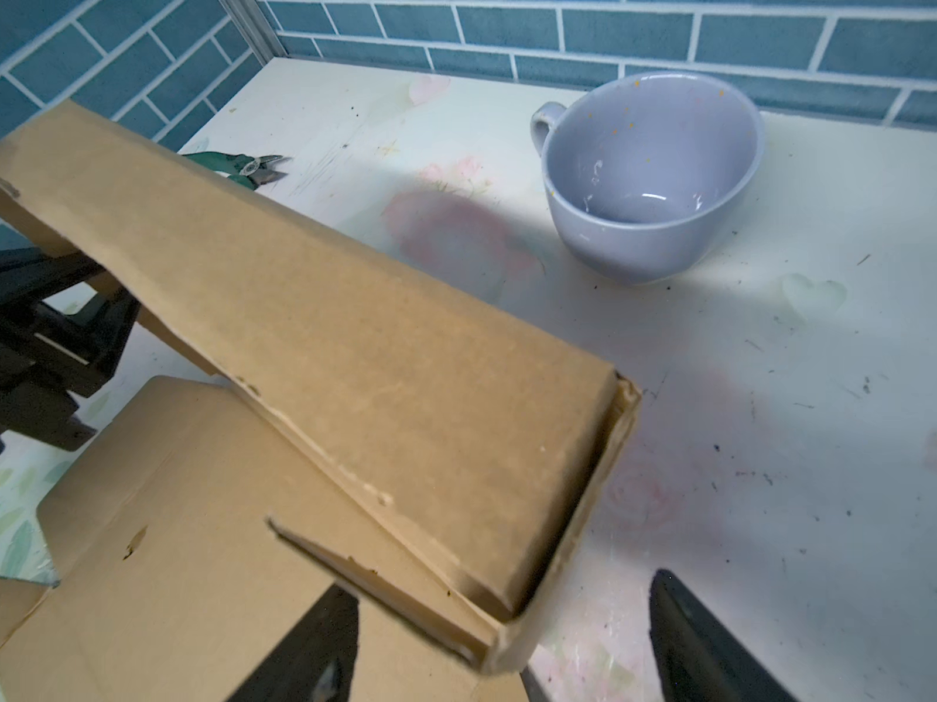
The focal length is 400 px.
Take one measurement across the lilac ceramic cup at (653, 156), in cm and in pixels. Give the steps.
Real size ~ 12.4 cm
Edges: (633, 75), (682, 270)
Apparent size = sqrt((682 - 633)**2 + (270 - 75)**2) = 201 px
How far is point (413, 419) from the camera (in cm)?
9.4
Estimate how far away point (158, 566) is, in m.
0.261
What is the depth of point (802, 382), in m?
0.227
